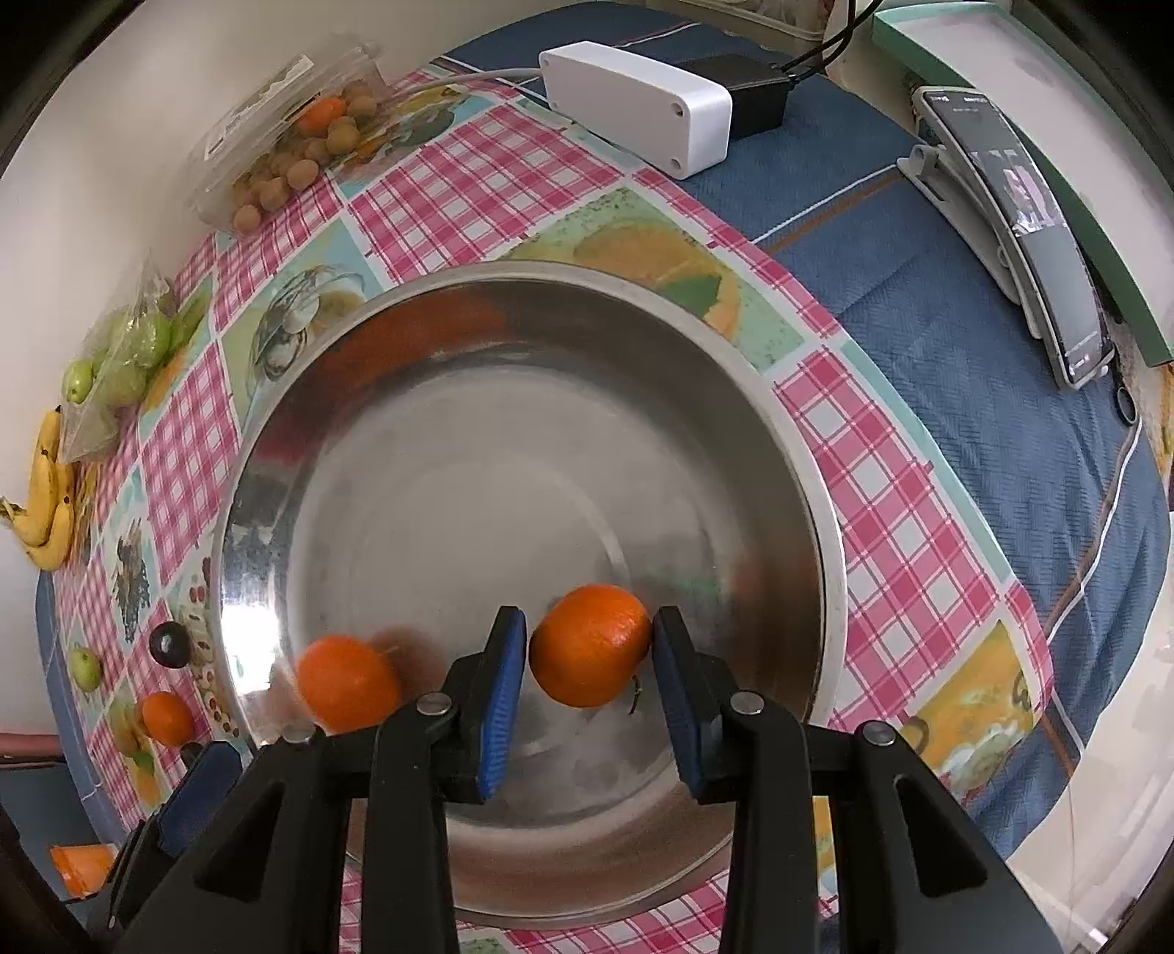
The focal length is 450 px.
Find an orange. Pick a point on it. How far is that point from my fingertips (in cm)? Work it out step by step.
Where the fingertips would meet: at (588, 627), depth ≈ 12.9 cm
Orange: at (588, 647), depth ≈ 11.3 cm
Forward = object depth − fingertip depth = 11.3 − 12.9 = -1.6 cm
Right of the fingertips ≈ 0.0 cm
Down from the fingertips ≈ 0.1 cm
Total distance = √(forward² + right² + down²) = √((-1.6)² + 0.0² + 0.1²) = 1.6 cm
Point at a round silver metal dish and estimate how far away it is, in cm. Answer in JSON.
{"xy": [507, 432], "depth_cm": 16.0}
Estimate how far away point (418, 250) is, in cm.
18.8
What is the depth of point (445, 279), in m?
0.141
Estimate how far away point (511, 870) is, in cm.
12.0
